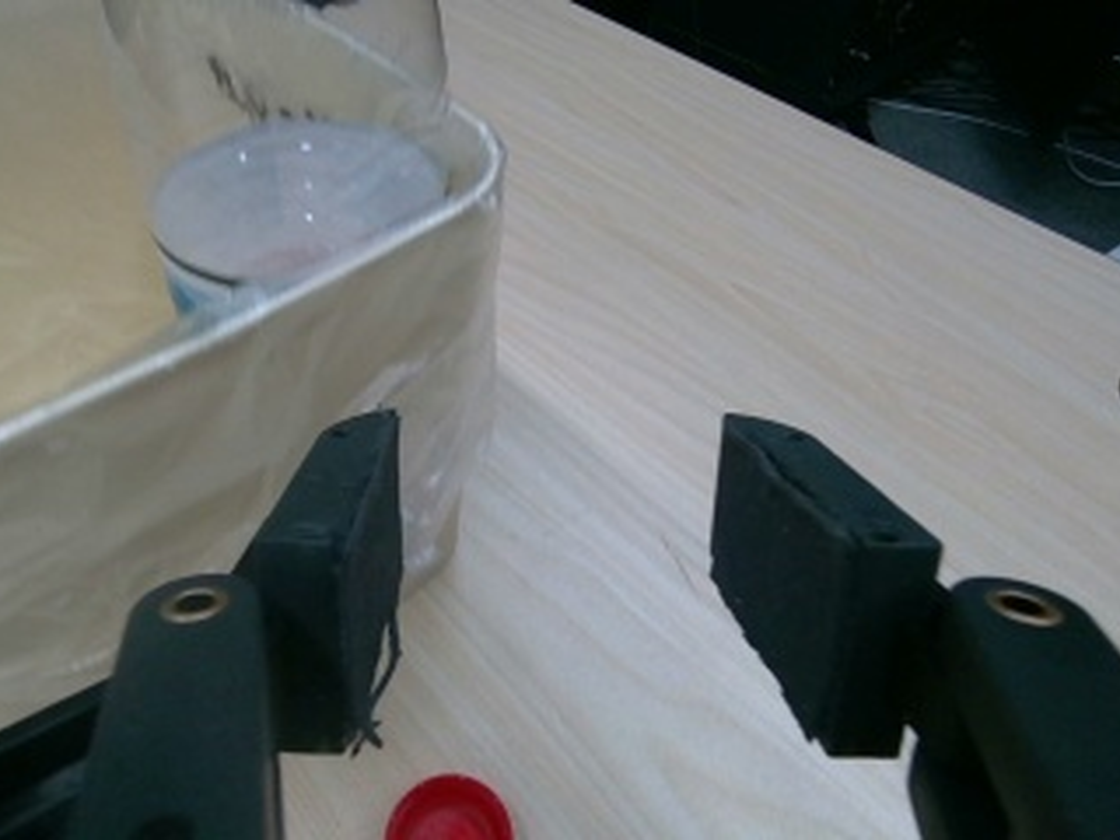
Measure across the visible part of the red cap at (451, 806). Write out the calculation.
Physical size ≈ 2.7 cm
Edge pixels: (397, 806), (502, 806)
Size in the image = 502 - 397 = 105 px
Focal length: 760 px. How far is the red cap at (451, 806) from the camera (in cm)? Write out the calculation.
Distance = focal length × physical size / size in the image = 760 × 2.7 / 105 = 19.5 cm
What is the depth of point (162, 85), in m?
0.238
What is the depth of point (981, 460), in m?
0.293
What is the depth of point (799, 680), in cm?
7.9
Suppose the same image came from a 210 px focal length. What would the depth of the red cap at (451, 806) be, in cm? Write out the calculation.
Distance = focal length × physical size / size in the image = 210 × 2.7 / 105 = 5.4 cm
